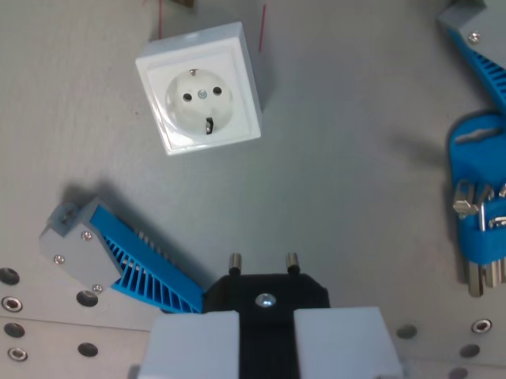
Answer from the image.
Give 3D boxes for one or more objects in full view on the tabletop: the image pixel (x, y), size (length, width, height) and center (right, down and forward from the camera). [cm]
white power socket: [199, 87]; [6.2, 6.1, 5.2]; [-3.0, -6.5, 29.9] cm
blue hex key holder: [94, 247]; [12.6, 4.3, 4.2]; [-9.7, 5.6, 36.7] cm

